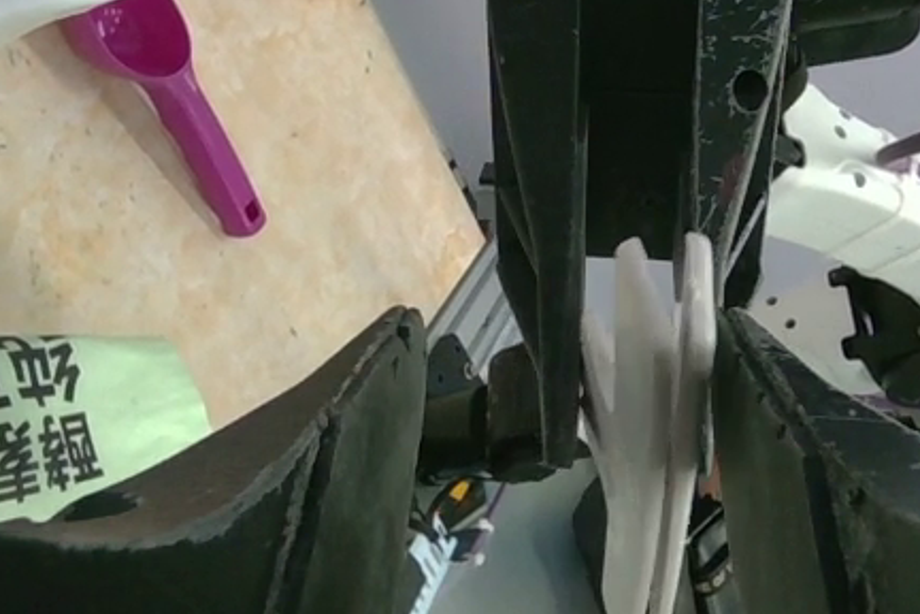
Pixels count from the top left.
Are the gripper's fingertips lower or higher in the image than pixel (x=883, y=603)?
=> Higher.
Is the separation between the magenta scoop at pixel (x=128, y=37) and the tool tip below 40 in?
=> Yes.
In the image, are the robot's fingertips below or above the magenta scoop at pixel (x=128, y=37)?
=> Below.
